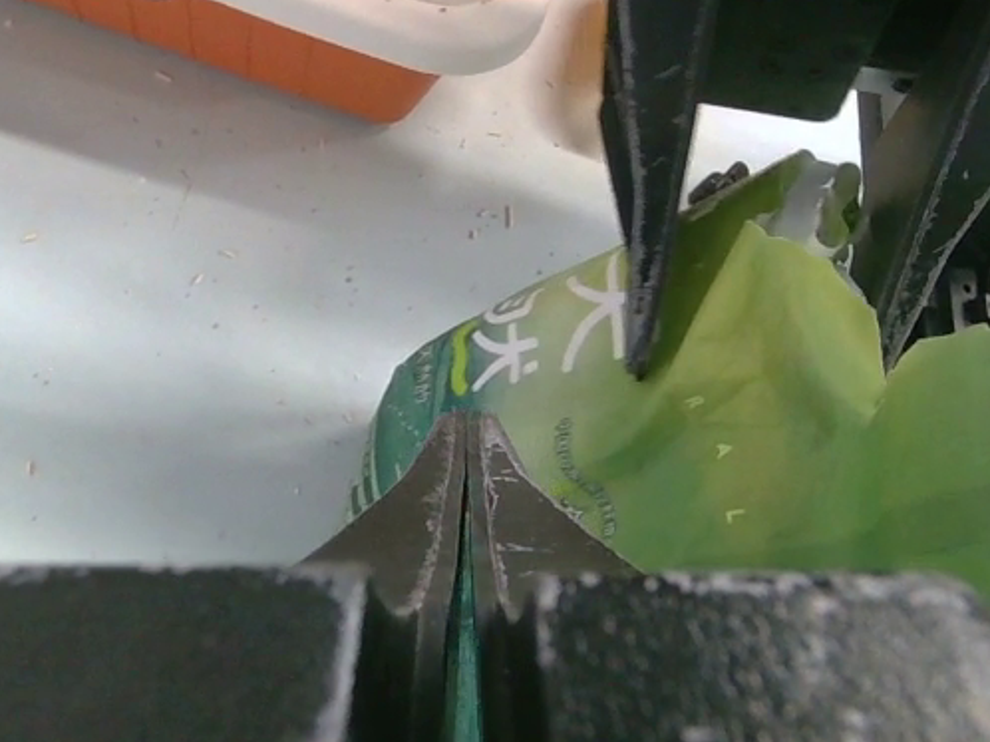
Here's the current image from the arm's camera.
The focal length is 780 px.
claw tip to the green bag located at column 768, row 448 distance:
6.2 centimetres
